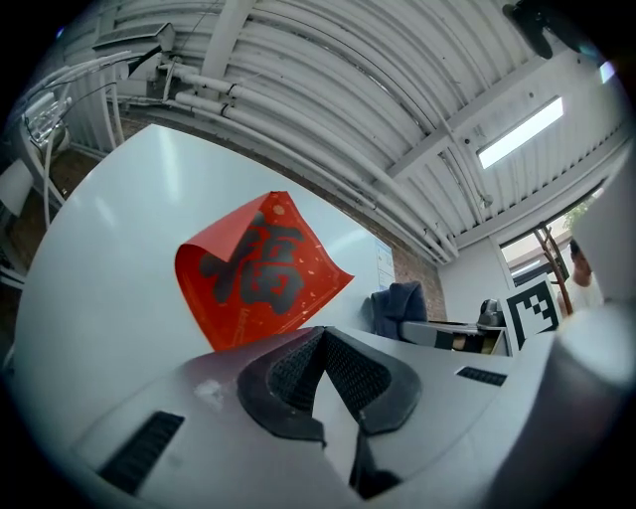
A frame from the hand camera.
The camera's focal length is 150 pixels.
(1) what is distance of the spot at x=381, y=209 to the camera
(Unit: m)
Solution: 1.473
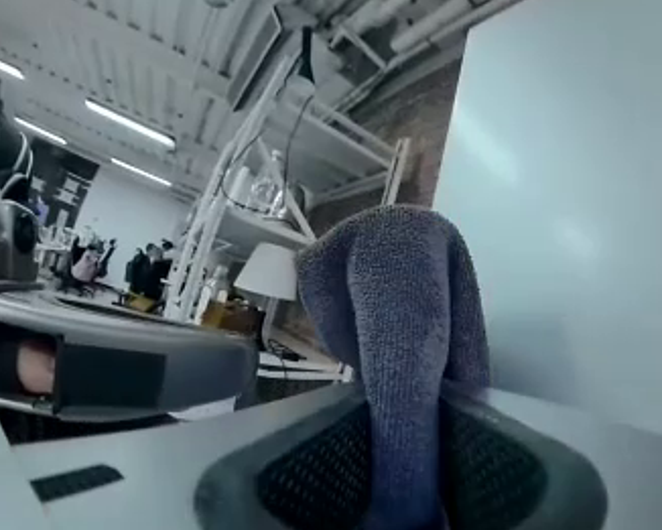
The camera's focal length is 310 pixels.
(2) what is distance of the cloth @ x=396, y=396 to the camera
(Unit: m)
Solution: 0.087
